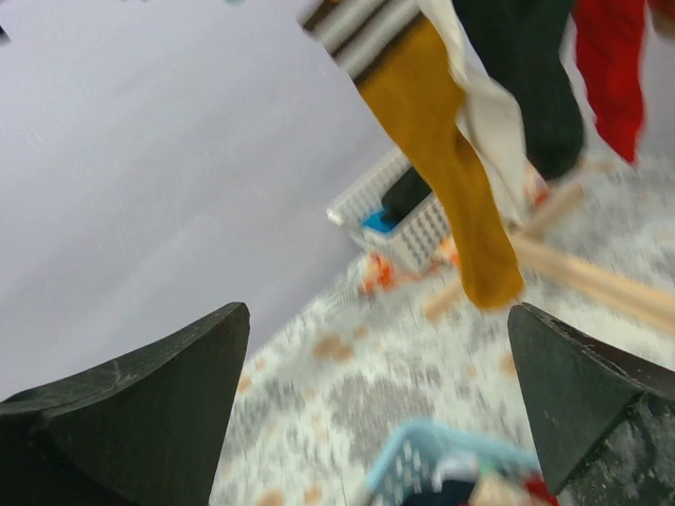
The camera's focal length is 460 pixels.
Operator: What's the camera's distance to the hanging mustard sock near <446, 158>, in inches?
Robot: About 12.7 inches.
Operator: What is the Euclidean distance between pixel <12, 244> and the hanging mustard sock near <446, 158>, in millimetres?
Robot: They're about 565 millimetres apart.
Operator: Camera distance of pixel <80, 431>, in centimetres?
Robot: Maybe 7.1 centimetres.
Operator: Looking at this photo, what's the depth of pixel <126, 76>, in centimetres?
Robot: The depth is 62.7 centimetres.
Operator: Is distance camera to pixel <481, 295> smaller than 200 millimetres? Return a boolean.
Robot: False
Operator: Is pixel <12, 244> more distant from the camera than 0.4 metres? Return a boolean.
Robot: True
